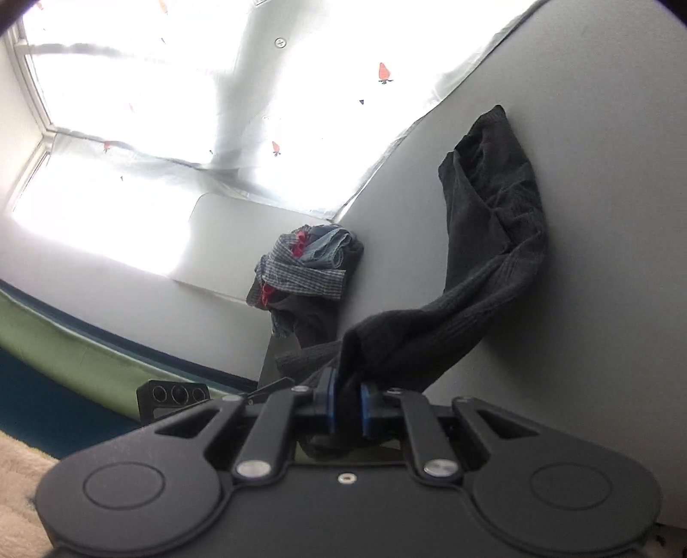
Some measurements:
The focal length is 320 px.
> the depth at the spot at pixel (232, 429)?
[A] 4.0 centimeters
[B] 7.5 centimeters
B
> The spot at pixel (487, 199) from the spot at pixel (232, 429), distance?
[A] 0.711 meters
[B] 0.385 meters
B
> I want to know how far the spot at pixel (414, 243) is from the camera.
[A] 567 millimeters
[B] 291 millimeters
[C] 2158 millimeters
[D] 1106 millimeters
A
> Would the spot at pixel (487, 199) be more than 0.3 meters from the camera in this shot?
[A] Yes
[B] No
A
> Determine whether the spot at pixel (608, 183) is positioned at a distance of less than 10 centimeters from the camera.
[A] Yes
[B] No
B
